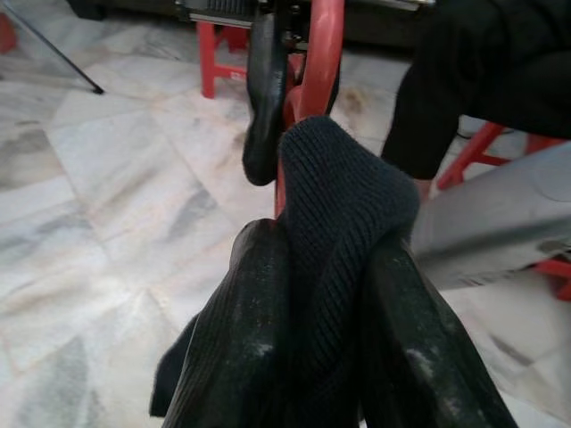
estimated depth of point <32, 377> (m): 0.77
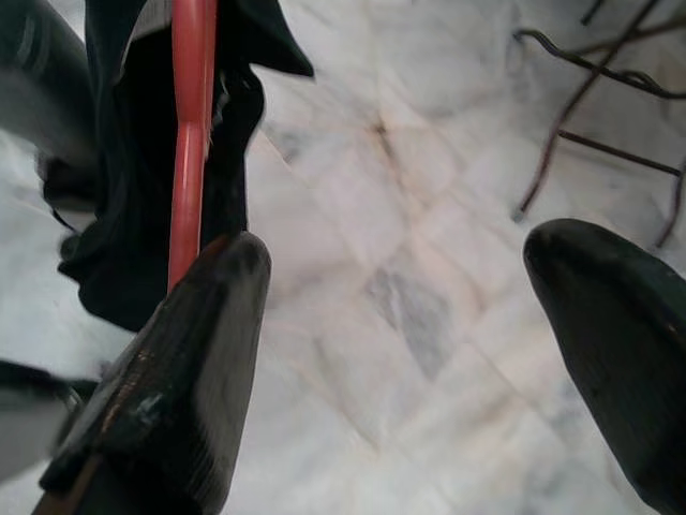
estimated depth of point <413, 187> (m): 1.02
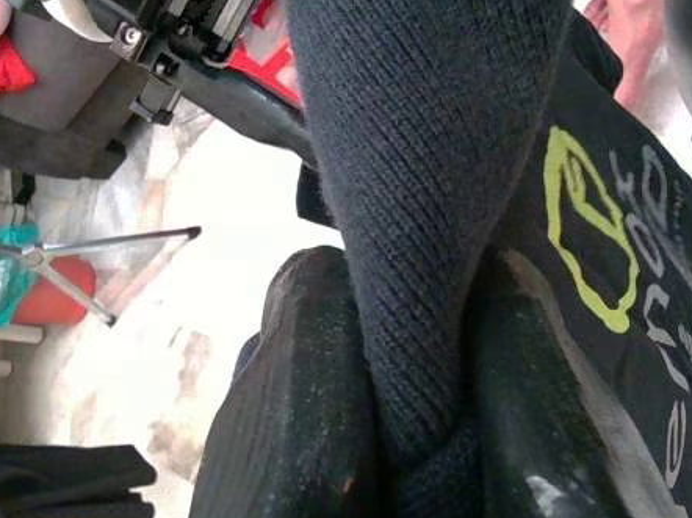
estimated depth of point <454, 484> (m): 0.06
